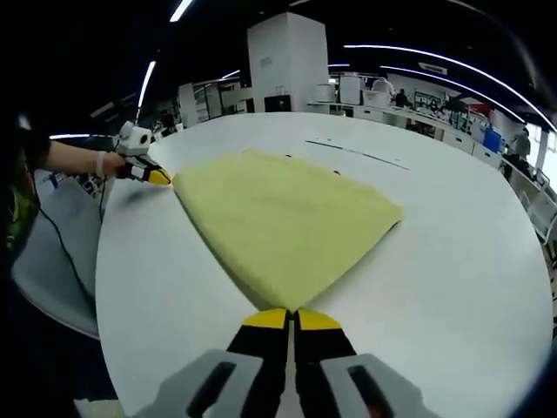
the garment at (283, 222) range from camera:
19cm
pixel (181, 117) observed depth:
441cm
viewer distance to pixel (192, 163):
43cm
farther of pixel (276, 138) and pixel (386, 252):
Pixel (276, 138)
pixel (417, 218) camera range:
20cm
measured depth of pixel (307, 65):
211cm
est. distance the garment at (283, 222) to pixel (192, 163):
38cm
